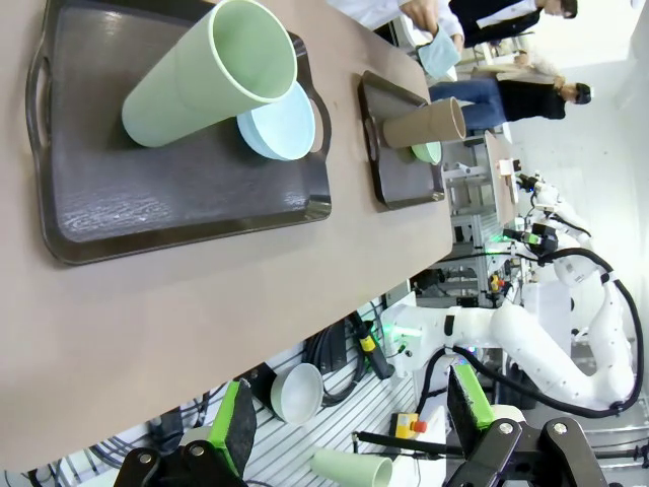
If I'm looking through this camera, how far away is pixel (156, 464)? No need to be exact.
Depth: 8 cm.
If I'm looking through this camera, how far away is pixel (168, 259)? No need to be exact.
Depth: 35 cm.
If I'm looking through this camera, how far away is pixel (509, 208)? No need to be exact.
Depth: 235 cm.
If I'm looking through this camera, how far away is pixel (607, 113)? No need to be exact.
Depth: 321 cm.
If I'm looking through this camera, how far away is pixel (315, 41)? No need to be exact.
Depth: 57 cm.
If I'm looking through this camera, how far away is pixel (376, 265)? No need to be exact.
Depth: 68 cm.
